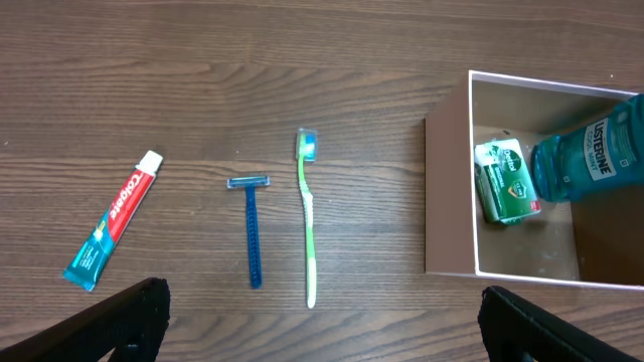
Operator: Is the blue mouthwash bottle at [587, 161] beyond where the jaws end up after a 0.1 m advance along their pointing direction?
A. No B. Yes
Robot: B
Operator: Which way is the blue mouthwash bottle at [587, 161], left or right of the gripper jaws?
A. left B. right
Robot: B
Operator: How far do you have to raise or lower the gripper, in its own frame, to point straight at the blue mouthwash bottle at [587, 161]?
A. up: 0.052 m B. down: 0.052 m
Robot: B
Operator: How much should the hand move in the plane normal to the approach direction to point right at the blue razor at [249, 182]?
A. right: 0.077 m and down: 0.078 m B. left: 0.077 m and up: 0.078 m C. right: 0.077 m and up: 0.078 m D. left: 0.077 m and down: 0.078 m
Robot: D
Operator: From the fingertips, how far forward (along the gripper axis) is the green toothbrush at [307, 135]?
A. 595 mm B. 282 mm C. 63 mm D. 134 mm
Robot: B
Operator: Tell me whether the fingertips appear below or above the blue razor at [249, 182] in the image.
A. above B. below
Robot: B
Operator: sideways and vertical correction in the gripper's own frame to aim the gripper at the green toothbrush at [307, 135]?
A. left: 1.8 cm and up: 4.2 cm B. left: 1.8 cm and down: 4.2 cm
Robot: B
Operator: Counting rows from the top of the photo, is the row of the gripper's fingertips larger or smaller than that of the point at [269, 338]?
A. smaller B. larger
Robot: A
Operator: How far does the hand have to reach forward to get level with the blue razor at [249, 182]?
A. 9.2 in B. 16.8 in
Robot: A
